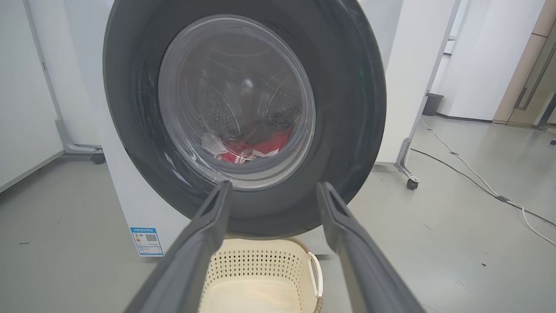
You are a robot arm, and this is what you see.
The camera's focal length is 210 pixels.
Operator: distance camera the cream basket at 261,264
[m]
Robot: Somewhere near 0.591 m.
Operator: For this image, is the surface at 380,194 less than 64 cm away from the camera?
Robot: Nope.
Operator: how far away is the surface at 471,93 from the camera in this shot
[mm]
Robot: Maybe 2717 mm.
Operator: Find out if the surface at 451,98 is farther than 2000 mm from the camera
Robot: Yep.
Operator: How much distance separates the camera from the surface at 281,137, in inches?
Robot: The depth is 19.7 in.
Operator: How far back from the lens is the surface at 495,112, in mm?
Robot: Roughly 2829 mm from the viewpoint.
